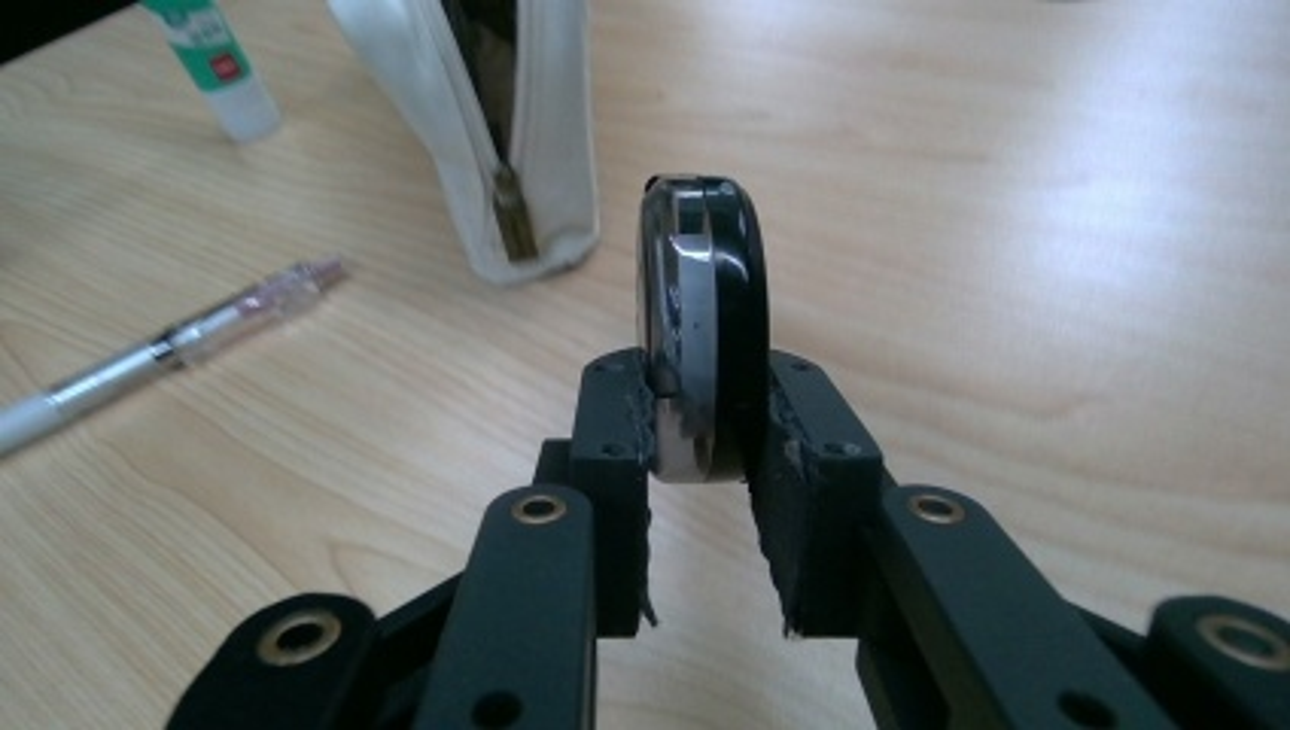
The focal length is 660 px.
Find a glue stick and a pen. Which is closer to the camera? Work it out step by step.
Glue stick: at (199, 34), depth ≈ 27.5 cm
Pen: at (281, 296), depth ≈ 22.4 cm
Depths: 22.4 < 27.5
Answer: pen
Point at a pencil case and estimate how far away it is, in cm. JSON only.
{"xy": [476, 62], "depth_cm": 17.2}
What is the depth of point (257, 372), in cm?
21.2
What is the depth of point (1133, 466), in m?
0.155
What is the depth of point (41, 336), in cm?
23.7
